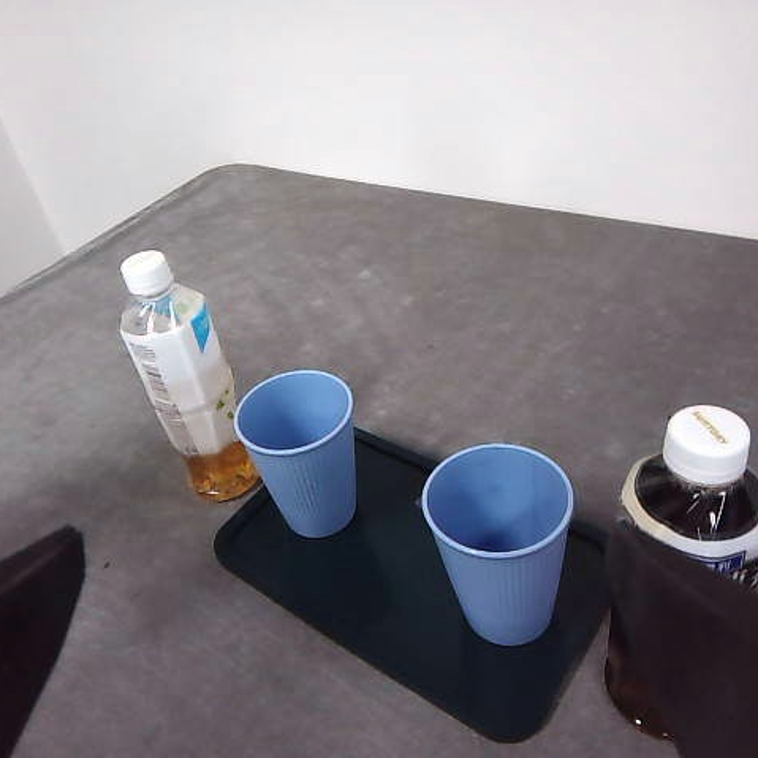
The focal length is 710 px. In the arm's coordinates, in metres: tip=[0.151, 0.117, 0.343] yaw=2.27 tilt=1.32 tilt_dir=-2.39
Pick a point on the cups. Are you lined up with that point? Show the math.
Cups: pixel (299, 450)
Spot straight below the gripper: below the picture
Gap right in the picture: about -0.073 m
Gap up in the picture: about 0.264 m
Picture right, in the arm's axes = (cos(yaw), sin(yaw)) = (cos(2.27), sin(2.27)) = (-0.644, 0.765)
Picture up, in the arm's axes = (-sin(yaw), cos(yaw)) = (-0.765, -0.644)
Move = gap right * picture right + gap up * picture up = -0.073 * (-0.644, 0.765) + 0.264 * (-0.765, -0.644) = (-0.155, -0.226) m
Target = tip + move = (0.151, 0.117) + (-0.155, -0.226) = (-0.004, -0.109) m
Distance to move = sqrt((-0.155)^2 + (-0.226)^2) = 0.274 m
Lined up (within 0.02 m)? 0.274 >= 0.02, so no
